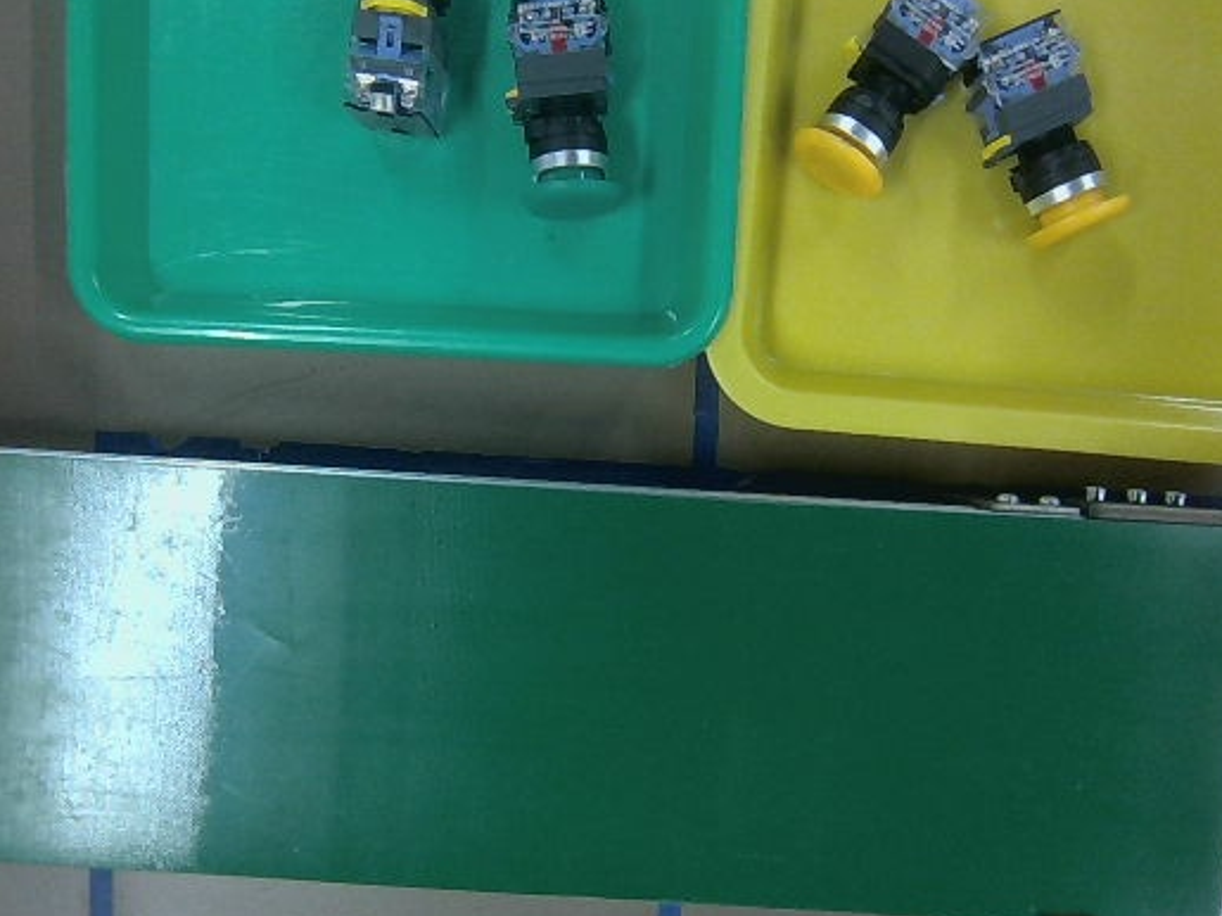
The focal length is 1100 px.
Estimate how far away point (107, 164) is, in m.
0.41
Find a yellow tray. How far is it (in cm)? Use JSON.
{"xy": [1175, 335], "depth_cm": 43.9}
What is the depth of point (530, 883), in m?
0.40
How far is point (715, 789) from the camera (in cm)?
39.3
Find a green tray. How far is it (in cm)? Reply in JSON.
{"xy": [205, 266], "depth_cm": 43.2}
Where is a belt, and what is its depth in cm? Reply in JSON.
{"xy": [556, 694], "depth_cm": 38.9}
